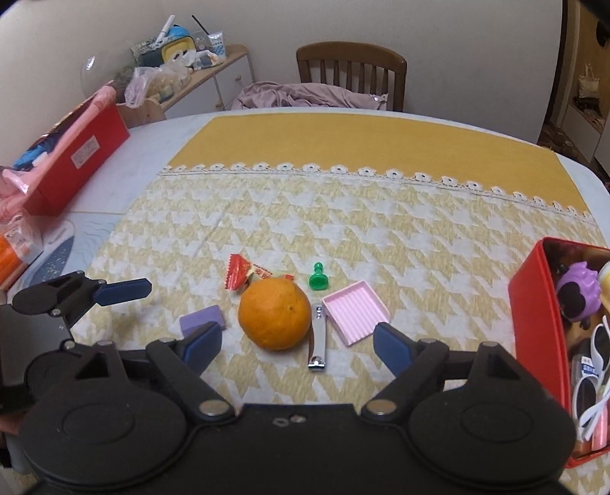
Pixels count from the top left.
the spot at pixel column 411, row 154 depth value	0.35 m
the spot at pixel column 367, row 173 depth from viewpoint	0.33 m
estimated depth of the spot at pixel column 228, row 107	0.87 m
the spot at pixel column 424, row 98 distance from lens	0.92 m
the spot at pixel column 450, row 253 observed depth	0.25 m
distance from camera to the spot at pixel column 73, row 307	0.16 m
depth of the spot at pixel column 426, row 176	0.31 m
